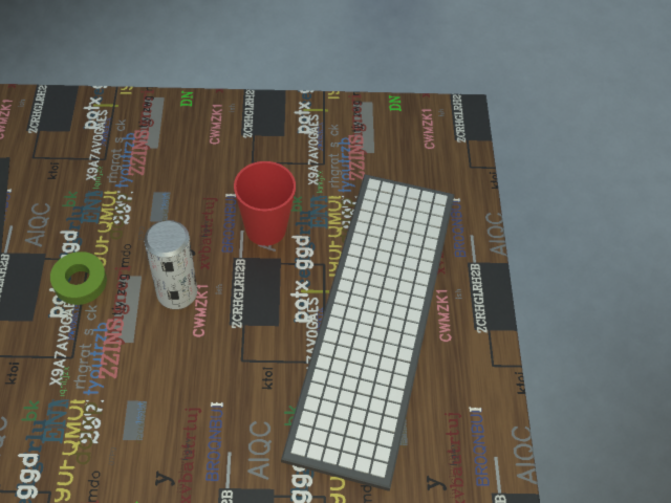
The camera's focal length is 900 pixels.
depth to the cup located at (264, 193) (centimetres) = 121.2
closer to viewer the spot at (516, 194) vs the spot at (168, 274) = spot at (168, 274)
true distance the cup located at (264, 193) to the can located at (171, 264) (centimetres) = 20.4
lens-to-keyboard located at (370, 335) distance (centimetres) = 113.5
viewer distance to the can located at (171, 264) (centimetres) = 106.1
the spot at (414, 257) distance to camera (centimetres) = 120.0
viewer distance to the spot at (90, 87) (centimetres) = 135.5
